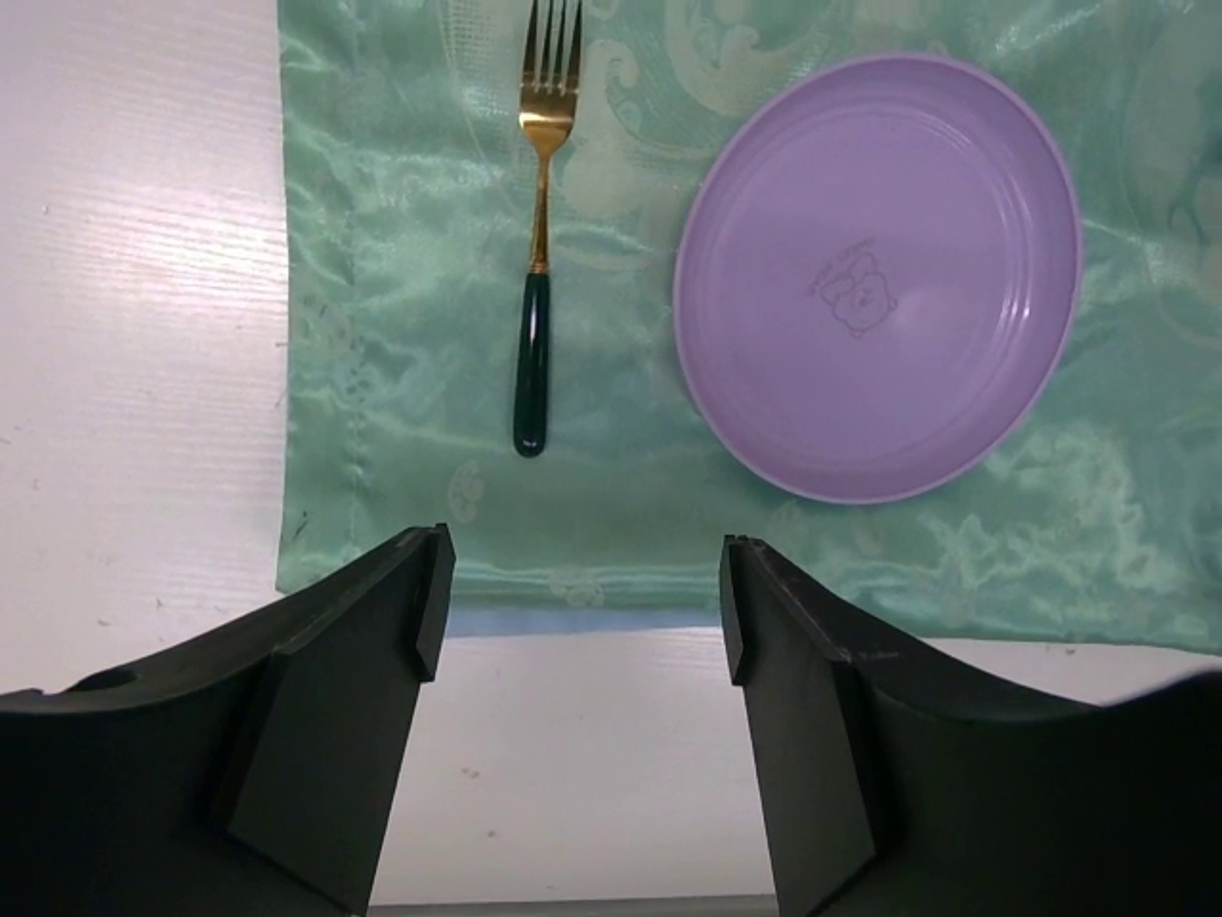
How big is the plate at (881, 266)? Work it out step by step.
Physical size ≈ 19.9 cm
Opposite edges: (775, 482), (980, 71)
Size in pixels = √((980 - 775)² + (482 - 71)²) = 459 px
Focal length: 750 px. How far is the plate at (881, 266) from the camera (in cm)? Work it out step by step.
Distance from the camera = focal length × physical size / size in pixels = 750 × 19.9 / 459 = 32.5 cm
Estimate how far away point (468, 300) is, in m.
0.33
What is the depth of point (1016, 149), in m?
0.34
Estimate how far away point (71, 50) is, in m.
0.29
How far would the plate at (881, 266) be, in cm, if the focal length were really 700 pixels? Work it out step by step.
Distance from the camera = focal length × physical size / size in pixels = 700 × 19.9 / 459 = 30.3 cm
